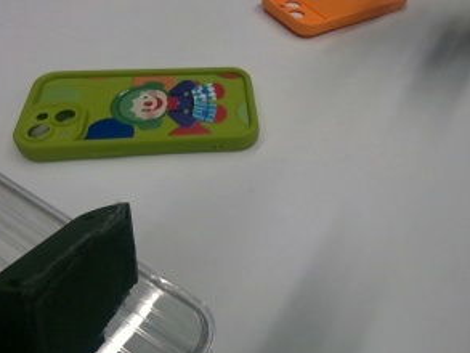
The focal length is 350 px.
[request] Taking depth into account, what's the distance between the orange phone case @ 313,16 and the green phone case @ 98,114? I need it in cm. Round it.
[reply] ~23 centimetres
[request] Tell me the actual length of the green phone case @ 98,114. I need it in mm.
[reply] ~148 millimetres
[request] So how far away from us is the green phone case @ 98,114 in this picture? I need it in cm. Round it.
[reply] ~23 centimetres
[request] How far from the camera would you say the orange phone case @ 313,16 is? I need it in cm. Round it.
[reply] ~34 centimetres
